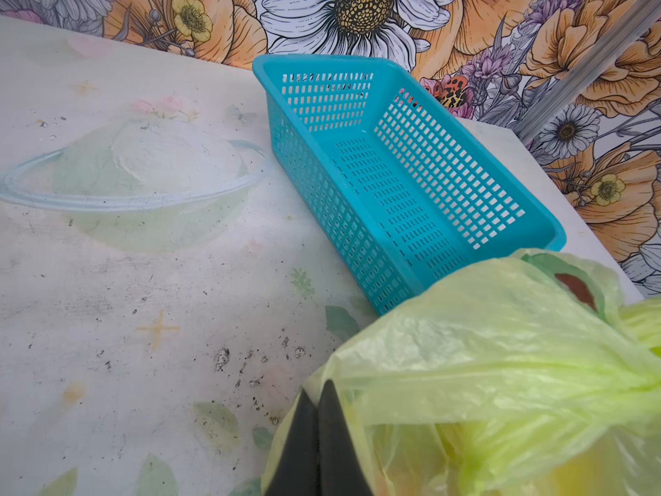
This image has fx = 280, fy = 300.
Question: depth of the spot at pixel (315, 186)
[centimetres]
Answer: 31.4

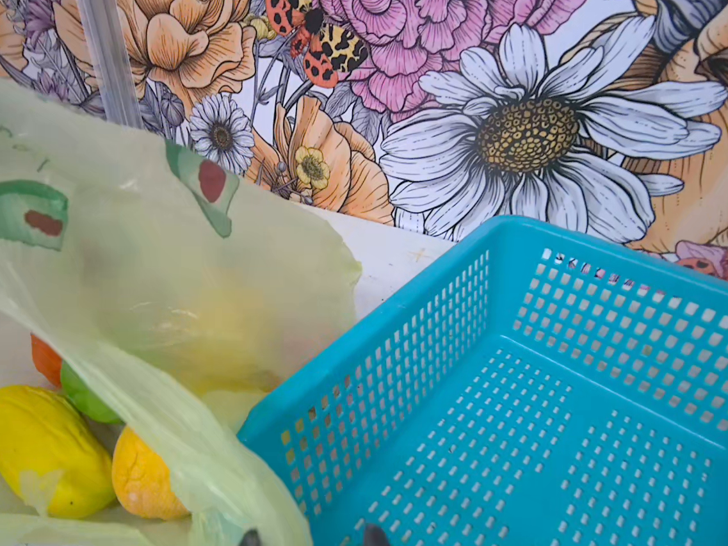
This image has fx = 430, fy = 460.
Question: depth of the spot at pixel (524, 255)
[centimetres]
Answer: 41.2

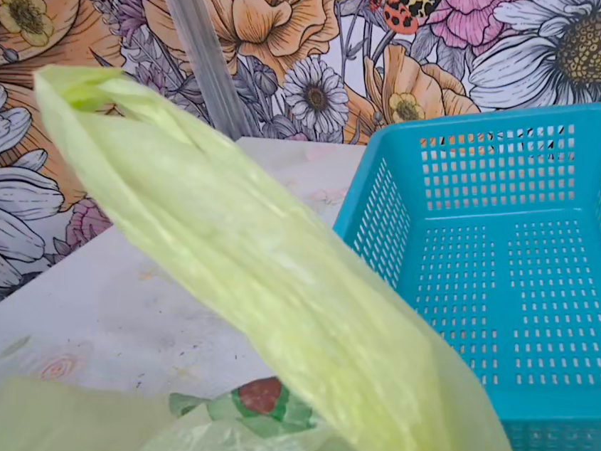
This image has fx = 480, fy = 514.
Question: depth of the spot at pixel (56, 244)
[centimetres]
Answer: 77.1

